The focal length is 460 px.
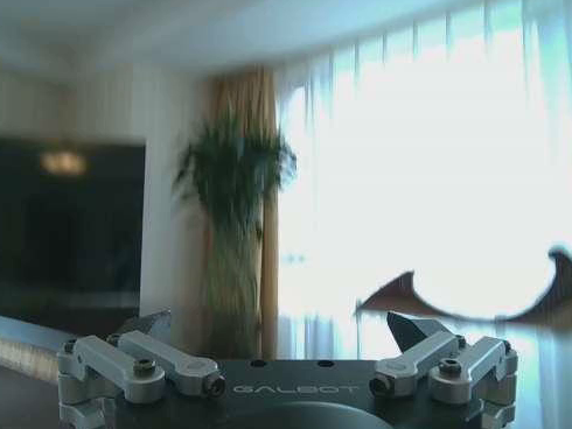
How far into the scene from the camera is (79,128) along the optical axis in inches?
125.58

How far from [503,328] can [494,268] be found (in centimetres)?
67.1

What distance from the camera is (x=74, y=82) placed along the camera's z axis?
3289mm

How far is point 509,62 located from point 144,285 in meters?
2.443

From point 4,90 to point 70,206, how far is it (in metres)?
1.232

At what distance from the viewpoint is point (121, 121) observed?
2887mm

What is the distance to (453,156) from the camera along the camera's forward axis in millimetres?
2483

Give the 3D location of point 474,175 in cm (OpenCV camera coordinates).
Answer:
(96.8, -20.2, 241.0)

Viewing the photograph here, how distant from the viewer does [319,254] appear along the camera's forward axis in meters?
2.899

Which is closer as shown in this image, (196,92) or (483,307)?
(483,307)

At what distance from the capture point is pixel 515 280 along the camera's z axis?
224.9 centimetres

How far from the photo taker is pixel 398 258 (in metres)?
2.595

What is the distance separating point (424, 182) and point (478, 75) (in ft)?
2.031

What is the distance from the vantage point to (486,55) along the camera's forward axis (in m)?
2.438

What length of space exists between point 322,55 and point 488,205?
144.2cm

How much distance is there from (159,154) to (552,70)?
7.445 ft

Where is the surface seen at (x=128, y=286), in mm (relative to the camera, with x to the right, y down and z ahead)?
(-893, 409, 2549)

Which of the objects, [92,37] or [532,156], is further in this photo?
[92,37]

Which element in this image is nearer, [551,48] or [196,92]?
[551,48]

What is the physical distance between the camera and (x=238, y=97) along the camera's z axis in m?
3.248

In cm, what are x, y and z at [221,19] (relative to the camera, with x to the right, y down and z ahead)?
(-35.3, -106.4, 246.1)
